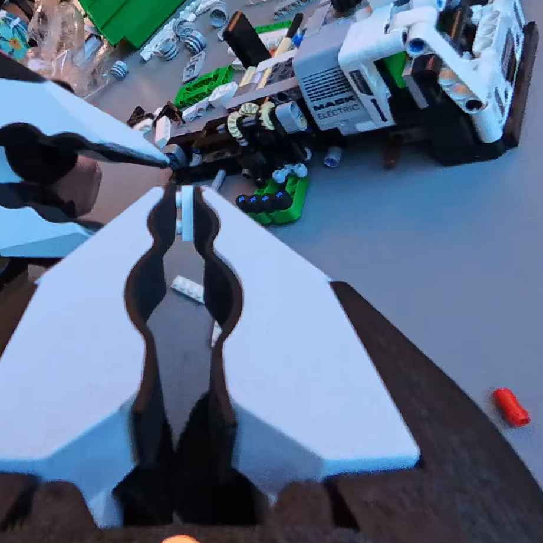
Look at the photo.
Q: Distance of the part-built white truck at <419, 54> from the lens? In inches, please.
A: 6.6 inches.
Q: What is the distance between the camera and the point at <424, 78>? In inches, please.
A: 6.6 inches.
Q: depth from camera for the point at <114, 16>
In inches, please.
A: 20.4 inches.
Q: Distance of the point at <29, 333> from the lens? In inches, please.
A: 3.1 inches.
Q: Is the point at <502, 388> more distant from the camera than 8.3 inches?
A: No.
Q: How much distance separates the camera from the point at <209, 531>? In inches, please.
A: 2.1 inches.
Q: What is the depth value of the point at <381, 223>? In inches, please.
A: 8.5 inches.
